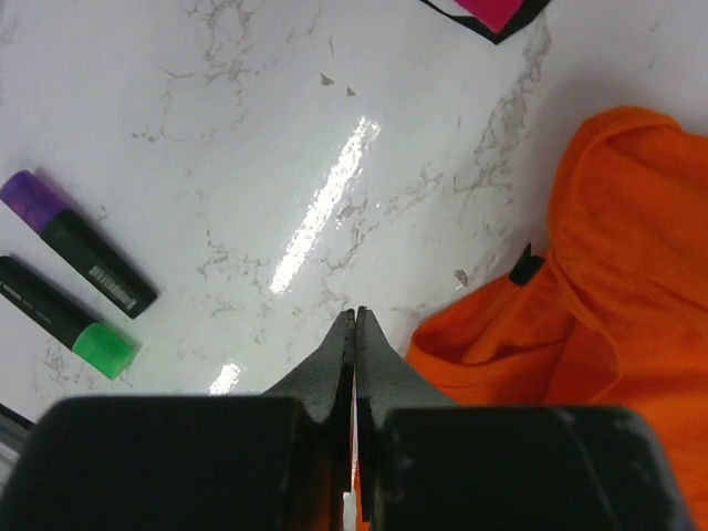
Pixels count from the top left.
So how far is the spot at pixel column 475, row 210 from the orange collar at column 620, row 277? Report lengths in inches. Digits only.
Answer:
2.9
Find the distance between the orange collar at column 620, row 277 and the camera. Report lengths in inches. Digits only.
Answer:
7.7
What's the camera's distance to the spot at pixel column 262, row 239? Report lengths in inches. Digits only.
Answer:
9.9
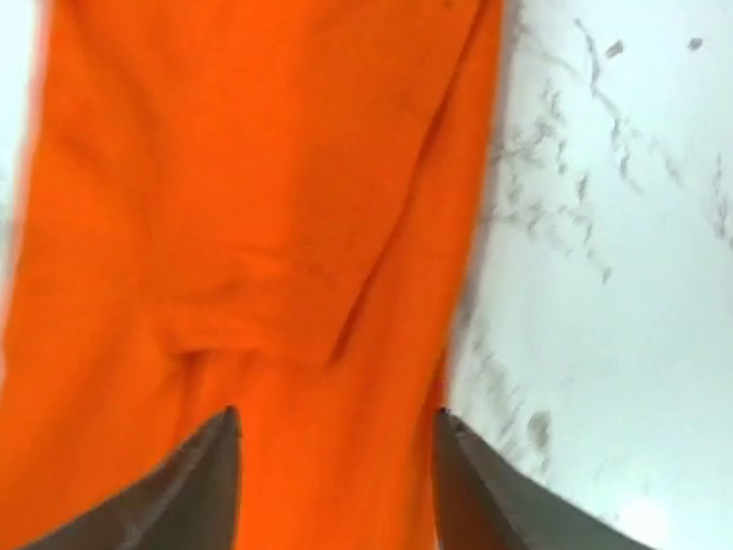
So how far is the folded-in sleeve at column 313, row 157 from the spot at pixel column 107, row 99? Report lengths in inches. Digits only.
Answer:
3.9
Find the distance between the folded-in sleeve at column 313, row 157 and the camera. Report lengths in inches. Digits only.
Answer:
11.6
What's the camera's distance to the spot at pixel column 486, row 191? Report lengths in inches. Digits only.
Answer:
11.4
